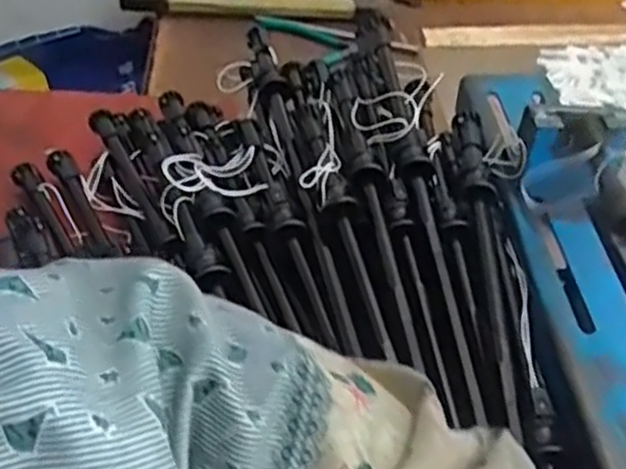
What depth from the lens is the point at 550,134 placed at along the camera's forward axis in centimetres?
54.9

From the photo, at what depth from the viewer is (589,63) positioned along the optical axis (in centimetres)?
89.6

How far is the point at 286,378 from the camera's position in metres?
0.242

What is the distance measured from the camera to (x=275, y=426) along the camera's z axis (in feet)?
0.776

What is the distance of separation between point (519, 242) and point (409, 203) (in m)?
0.082

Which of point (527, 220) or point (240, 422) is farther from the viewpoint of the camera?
point (527, 220)

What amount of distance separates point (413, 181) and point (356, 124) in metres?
0.068

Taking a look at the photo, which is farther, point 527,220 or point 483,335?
point 527,220

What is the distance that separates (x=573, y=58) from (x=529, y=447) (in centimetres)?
58.1

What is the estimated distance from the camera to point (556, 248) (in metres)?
0.555

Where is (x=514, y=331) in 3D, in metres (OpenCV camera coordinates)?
(0.128, 0.062, 0.494)

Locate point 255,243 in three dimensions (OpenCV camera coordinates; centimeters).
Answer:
(-4.3, 0.7, 58.5)

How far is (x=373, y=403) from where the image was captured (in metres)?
0.257

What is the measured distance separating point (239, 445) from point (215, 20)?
822 millimetres

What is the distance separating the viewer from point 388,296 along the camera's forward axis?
19.74 inches

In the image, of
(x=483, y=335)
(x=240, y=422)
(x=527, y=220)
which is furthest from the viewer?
(x=527, y=220)

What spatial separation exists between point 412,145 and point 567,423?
0.230m

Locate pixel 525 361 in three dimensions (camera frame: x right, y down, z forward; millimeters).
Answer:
(131, 79, 477)

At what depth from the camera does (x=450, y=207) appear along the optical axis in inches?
22.10

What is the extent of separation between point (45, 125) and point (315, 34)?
36.1 cm

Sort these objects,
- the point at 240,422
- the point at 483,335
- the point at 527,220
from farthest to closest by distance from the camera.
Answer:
the point at 527,220 > the point at 483,335 > the point at 240,422

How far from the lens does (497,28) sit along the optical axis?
3.199 ft
